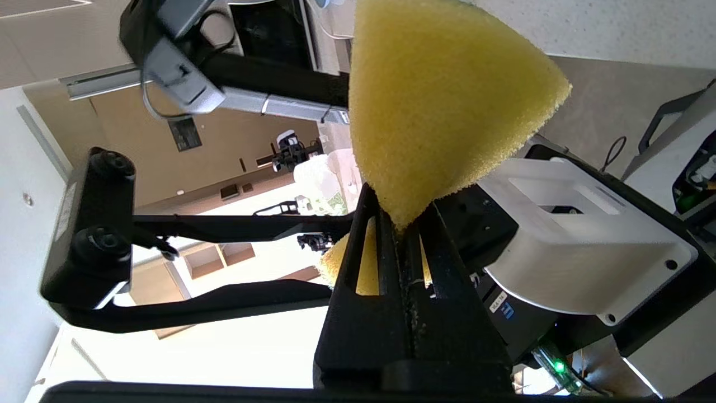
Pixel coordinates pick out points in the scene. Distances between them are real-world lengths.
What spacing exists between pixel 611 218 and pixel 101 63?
6.754 feet

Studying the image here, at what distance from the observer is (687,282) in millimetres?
368

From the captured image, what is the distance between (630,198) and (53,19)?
2.130m

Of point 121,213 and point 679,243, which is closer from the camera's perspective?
point 121,213

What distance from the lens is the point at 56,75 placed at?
1585mm

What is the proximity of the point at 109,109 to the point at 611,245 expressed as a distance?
451.1cm

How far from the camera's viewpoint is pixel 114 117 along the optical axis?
12.174ft

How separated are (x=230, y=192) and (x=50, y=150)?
1.698 meters

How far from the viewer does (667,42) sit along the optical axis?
1.034ft

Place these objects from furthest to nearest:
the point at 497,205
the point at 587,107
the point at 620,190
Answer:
the point at 587,107, the point at 620,190, the point at 497,205

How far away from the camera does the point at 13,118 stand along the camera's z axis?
2.865m

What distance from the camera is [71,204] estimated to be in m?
0.173

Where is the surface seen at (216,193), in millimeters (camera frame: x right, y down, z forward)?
(-1704, -95, 4158)

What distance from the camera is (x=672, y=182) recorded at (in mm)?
954

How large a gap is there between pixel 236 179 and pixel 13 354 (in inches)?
103.15

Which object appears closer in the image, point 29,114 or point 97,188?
point 97,188

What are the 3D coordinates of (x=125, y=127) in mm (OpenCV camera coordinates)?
(-2545, -803, 3789)

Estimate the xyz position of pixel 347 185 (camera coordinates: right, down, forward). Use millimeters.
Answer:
(-75, -84, 1807)

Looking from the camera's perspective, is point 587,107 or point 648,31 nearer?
point 648,31

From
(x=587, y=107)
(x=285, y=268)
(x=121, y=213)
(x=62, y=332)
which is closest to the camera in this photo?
(x=121, y=213)

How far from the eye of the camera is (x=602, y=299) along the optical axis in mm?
399

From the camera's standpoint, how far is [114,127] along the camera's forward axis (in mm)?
3751

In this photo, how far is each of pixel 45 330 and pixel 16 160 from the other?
133.9 centimetres
